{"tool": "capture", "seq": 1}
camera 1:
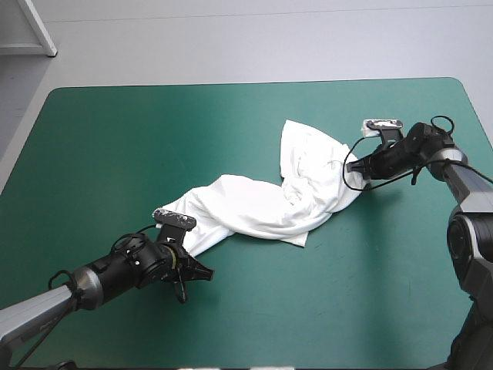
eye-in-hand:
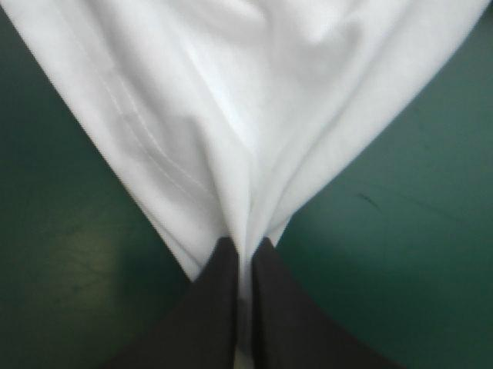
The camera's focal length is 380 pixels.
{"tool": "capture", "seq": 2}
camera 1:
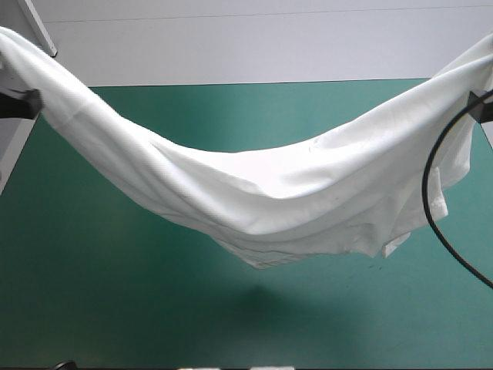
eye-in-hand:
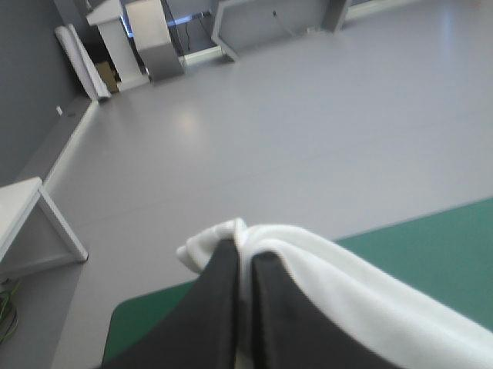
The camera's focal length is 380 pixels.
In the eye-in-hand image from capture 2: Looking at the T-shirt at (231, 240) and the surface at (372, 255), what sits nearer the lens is the T-shirt at (231, 240).
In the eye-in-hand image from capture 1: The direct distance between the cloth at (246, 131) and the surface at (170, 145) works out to 2.4 cm.
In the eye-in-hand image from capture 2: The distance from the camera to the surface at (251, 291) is 9.8 cm.
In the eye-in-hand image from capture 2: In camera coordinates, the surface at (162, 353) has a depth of 6.2 cm.
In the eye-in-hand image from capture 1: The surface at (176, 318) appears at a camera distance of 7.4 cm.
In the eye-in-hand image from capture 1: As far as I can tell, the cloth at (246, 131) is 11.7 cm from the camera.
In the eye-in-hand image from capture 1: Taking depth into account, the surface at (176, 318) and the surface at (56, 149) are 7.1 cm apart.
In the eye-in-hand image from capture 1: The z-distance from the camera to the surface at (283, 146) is 11.4 cm.
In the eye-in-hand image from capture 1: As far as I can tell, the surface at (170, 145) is 11.6 cm from the camera.
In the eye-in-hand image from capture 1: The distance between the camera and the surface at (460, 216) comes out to 11.5 cm.
